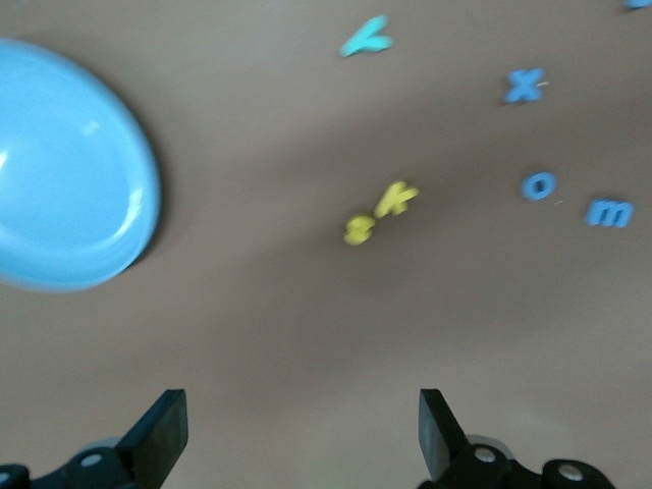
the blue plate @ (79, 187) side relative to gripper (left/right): left
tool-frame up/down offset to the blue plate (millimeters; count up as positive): 99
